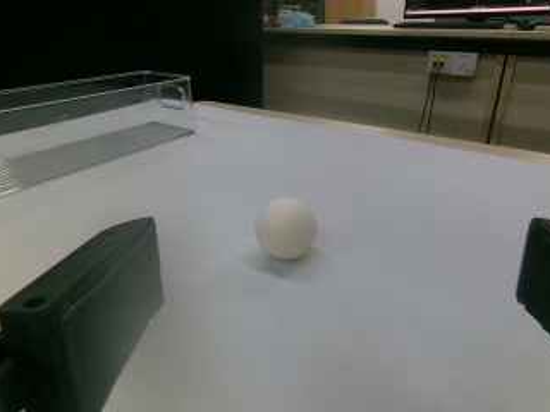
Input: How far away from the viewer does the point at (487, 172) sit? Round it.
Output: 35 centimeters
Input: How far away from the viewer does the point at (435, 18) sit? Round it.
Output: 161 centimeters
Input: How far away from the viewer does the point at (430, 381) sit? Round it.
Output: 16 centimeters
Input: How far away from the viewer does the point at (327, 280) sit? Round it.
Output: 23 centimeters
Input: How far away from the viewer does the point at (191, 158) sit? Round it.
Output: 42 centimeters
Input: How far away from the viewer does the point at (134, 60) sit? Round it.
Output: 103 centimeters
